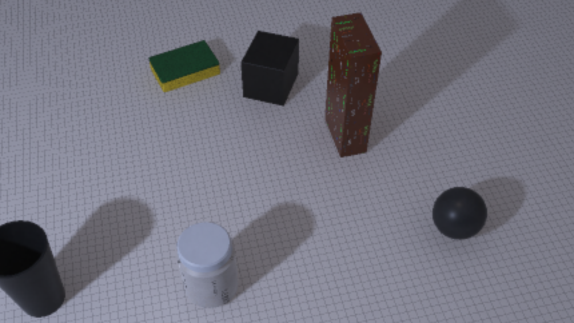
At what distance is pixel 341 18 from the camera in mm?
823

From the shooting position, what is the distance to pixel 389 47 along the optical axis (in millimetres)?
1070

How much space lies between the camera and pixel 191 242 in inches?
27.66

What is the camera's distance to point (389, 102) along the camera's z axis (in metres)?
0.986

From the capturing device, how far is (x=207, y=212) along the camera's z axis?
84.8 centimetres

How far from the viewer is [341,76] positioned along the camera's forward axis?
32.77 inches

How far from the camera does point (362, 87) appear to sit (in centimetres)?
81.8
